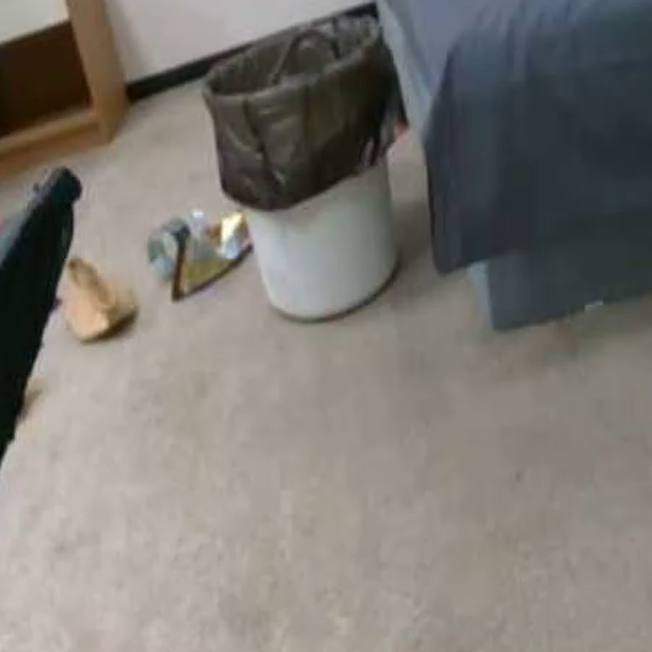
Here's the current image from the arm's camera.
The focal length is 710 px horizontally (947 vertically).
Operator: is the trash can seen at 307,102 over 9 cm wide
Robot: yes
